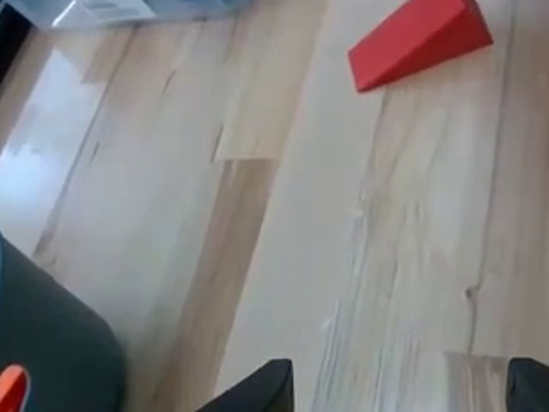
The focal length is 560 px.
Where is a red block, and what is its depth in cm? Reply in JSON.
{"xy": [436, 28], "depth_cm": 24.2}
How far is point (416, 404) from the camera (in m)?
0.195
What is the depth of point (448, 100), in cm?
24.4
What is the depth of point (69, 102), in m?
0.331
